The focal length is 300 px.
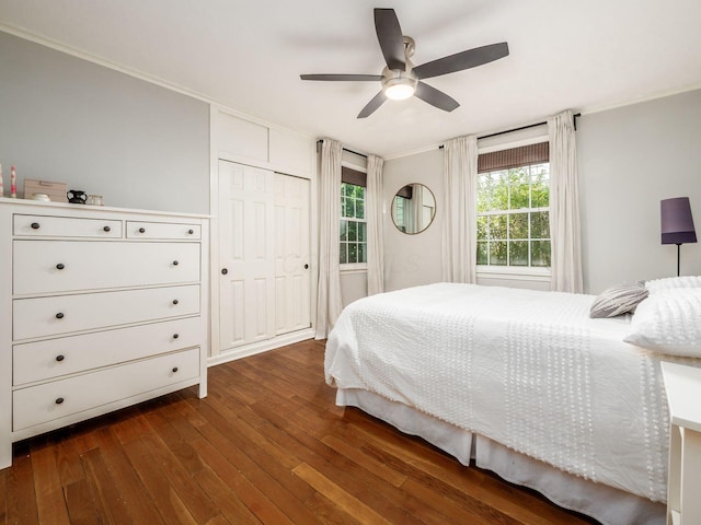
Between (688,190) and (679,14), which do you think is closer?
(679,14)

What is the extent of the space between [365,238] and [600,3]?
3.21m

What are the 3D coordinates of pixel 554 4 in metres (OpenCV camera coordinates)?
(1.19, -1.51, 1.75)

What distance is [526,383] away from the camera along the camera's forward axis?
1.32m

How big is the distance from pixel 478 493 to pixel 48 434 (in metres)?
2.41

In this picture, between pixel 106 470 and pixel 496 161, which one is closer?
pixel 106 470

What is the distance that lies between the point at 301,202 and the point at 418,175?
172cm

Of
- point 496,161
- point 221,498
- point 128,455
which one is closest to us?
point 221,498

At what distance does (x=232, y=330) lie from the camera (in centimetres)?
305

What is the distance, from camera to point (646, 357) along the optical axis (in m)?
1.08

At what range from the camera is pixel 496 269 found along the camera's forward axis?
3.63 metres

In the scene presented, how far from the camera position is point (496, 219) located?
12.2 ft

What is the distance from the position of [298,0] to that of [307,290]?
2802mm

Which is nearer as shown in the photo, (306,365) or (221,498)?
(221,498)

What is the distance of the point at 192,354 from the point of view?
220 centimetres

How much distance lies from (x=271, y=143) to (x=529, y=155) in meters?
2.90

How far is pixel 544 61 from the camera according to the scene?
2.28 meters

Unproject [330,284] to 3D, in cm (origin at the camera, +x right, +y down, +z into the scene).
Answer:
(-26, 29, 383)

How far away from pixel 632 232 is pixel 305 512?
139 inches

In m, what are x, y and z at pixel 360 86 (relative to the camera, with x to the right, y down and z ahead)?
(0.09, -1.52, 2.59)

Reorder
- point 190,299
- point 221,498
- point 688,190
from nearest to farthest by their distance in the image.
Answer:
point 221,498 → point 190,299 → point 688,190

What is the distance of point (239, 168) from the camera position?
310 cm

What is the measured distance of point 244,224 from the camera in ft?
10.3
